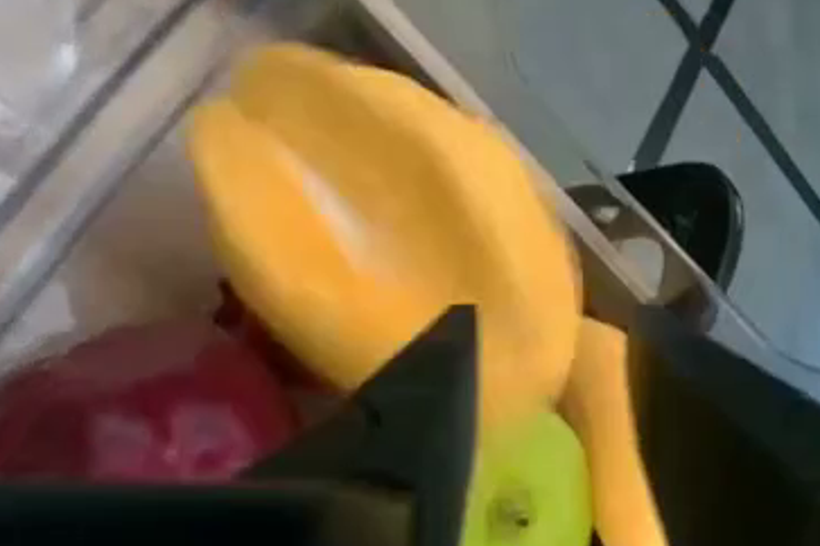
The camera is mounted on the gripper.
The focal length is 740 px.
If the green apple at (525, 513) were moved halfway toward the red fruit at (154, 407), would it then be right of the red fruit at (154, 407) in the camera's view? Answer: yes
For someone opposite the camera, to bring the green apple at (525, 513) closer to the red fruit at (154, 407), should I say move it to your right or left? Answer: right
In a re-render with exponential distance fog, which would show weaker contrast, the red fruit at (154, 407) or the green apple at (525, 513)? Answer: the green apple
